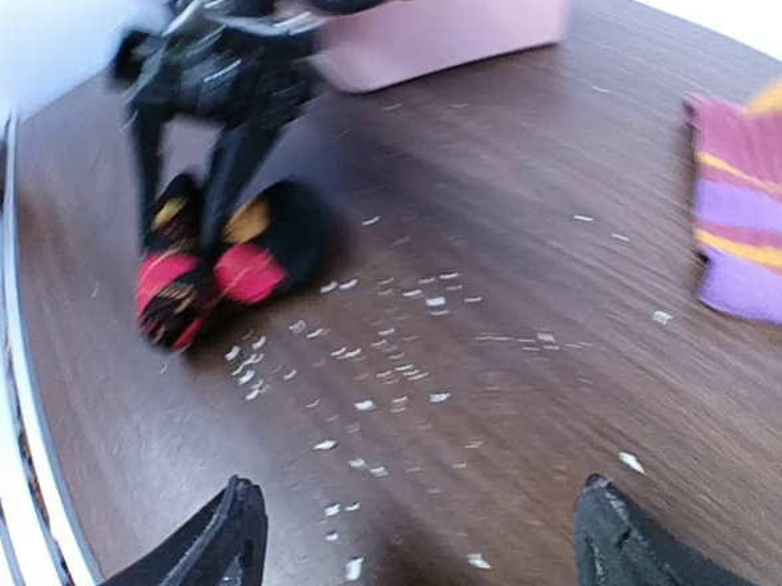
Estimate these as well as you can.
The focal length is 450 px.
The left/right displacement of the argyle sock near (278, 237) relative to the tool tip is 2.6 inches to the left.
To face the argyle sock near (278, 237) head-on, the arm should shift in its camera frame up.
